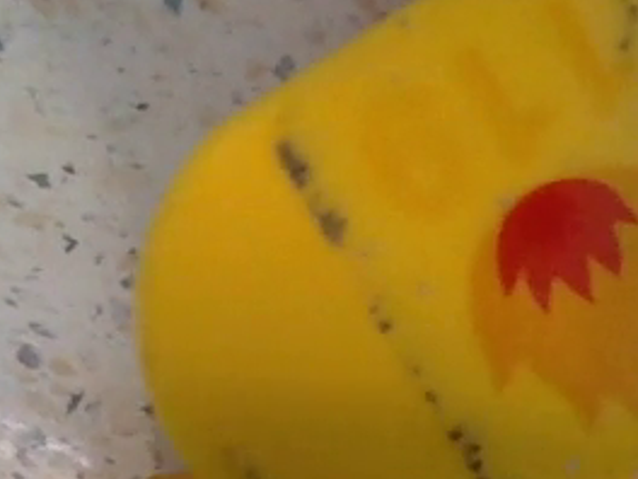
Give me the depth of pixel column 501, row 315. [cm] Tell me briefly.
Depth: 6.6 cm.
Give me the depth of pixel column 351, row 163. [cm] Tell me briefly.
Depth: 6.5 cm.
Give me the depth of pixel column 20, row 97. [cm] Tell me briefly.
Depth: 9.9 cm.
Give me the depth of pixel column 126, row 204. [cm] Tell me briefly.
Depth: 10.0 cm.
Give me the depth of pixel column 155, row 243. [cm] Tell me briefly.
Depth: 6.7 cm.
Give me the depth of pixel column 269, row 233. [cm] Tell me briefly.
Depth: 6.6 cm.
